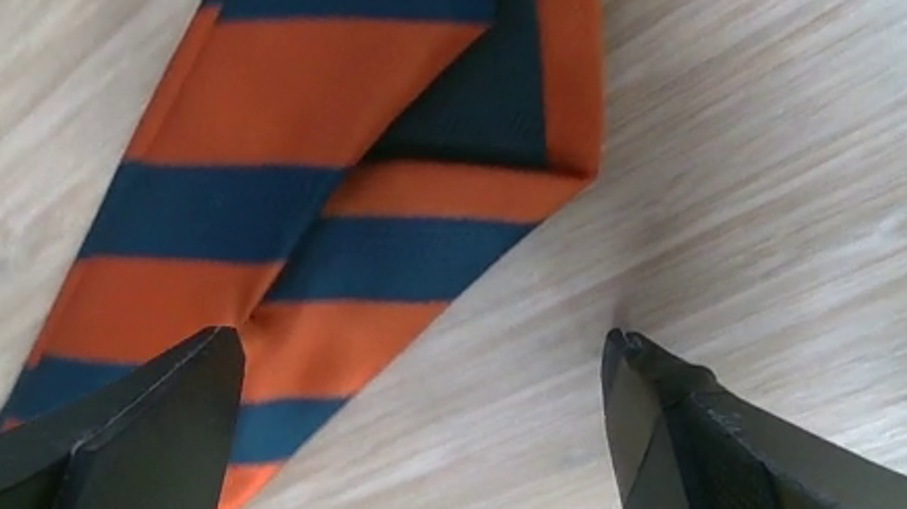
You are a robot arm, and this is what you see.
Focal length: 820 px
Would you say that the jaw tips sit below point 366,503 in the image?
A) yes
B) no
B)
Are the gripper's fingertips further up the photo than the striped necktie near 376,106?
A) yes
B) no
B)
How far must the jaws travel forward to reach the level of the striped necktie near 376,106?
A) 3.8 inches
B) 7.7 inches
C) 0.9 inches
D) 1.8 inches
C)
